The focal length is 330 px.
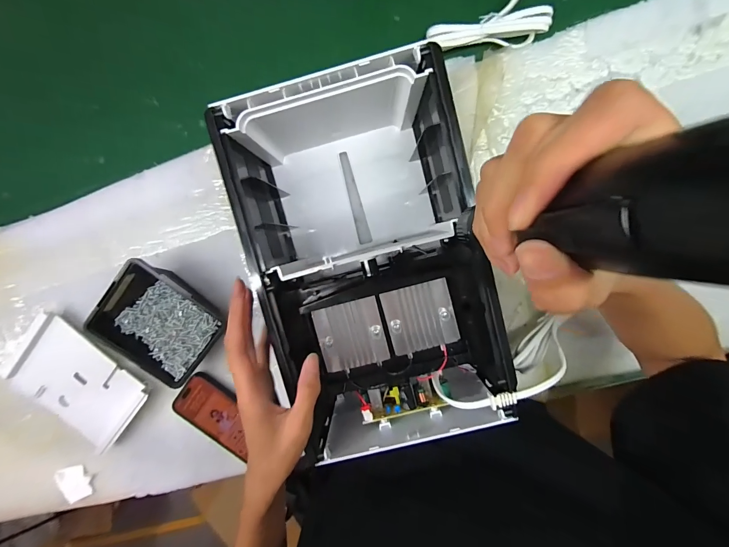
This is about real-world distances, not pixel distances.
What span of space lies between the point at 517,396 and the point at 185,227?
460 mm

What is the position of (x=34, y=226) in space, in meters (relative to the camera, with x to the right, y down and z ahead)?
(-0.449, -0.063, 0.446)

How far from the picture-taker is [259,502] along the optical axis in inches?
11.71

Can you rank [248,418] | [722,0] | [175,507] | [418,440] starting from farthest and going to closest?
[175,507] → [722,0] → [418,440] → [248,418]

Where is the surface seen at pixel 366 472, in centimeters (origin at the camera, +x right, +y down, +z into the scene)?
(0.3, 26.6, 43.8)

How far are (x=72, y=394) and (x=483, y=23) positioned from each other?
734 mm

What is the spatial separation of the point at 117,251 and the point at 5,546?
2.380ft

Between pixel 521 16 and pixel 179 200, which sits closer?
pixel 521 16

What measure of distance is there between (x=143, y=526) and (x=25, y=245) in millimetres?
1601

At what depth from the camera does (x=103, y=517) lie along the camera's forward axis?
0.90 meters

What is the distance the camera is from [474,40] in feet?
1.28

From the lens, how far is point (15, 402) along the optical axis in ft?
1.57

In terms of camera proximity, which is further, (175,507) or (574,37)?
(175,507)

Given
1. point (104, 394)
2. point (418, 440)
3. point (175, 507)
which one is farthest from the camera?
point (175, 507)

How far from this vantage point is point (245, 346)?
0.28m

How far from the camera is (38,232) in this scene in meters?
0.45

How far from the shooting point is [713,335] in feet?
0.97

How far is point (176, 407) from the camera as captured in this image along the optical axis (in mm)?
457

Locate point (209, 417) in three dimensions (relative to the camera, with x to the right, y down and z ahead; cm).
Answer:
(-22.0, 20.4, 46.6)

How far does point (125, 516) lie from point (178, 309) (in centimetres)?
159.7

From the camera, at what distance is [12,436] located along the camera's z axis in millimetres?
502

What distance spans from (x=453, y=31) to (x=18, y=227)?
24.65 inches

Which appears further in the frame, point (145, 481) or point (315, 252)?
point (145, 481)
